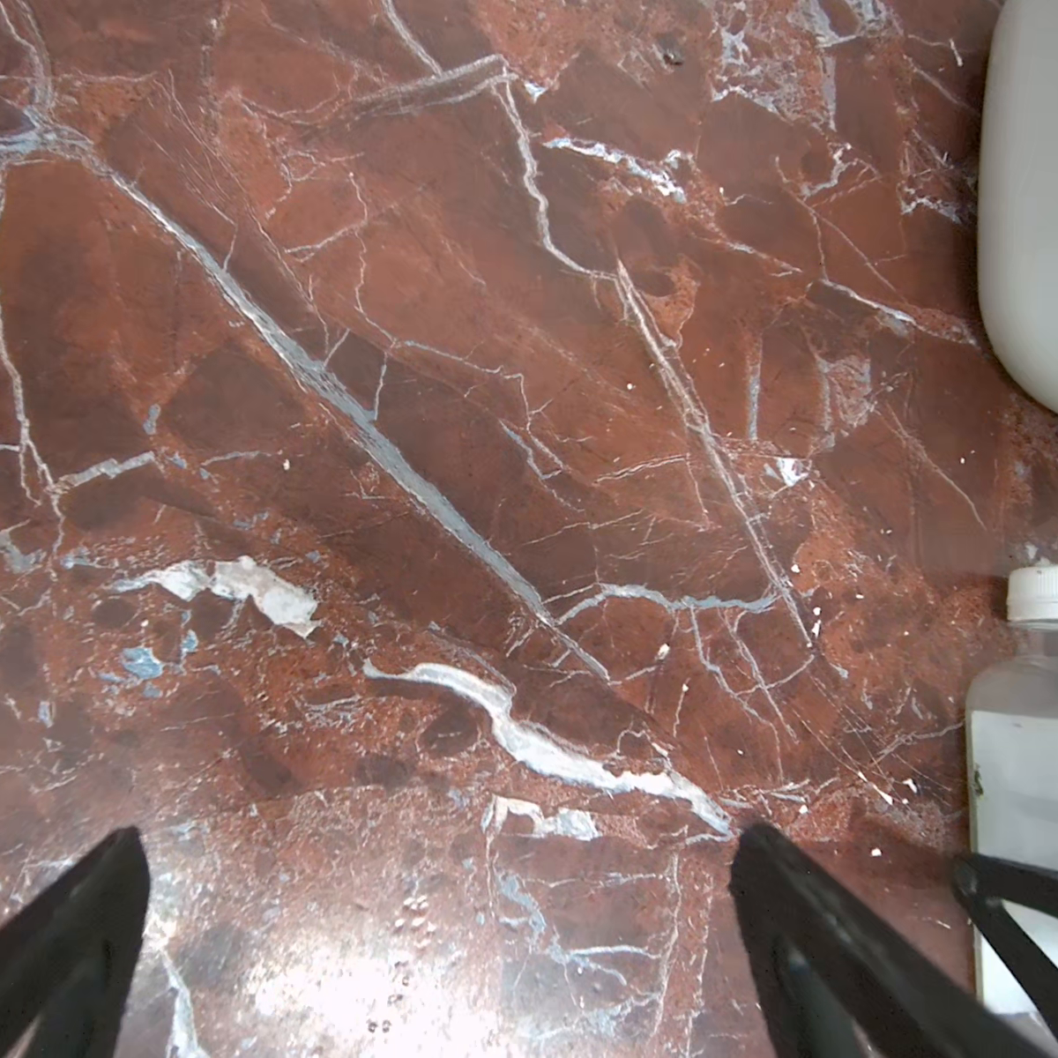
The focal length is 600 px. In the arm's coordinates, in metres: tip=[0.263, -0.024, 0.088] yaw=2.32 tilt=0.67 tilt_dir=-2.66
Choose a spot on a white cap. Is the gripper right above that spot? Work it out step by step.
White cap: pixel (1053, 592)
Where the gripper would land: (378, 766)
Gap right in the image ≈ 0.226 m
Gap up in the image ≈ 0.046 m
Image right, in the arm's axes = (cos(yaw), sin(yaw)) = (cos(2.32), sin(2.32)) = (-0.681, 0.732)
Image up, in the arm's axes = (-sin(yaw), cos(yaw)) = (-0.732, -0.681)
Move = gap right * image right + gap up * image up = 0.226 * (-0.681, 0.732) + 0.046 * (-0.732, -0.681) = (-0.188, 0.134) m
New position = tip + move = (0.263, -0.024) + (-0.188, 0.134) = (0.075, 0.110) m
Distance to move = sqrt((-0.188)^2 + 0.134^2) = 0.231 m
Lined up (within 0.02 m)? 0.231 >= 0.02, so no
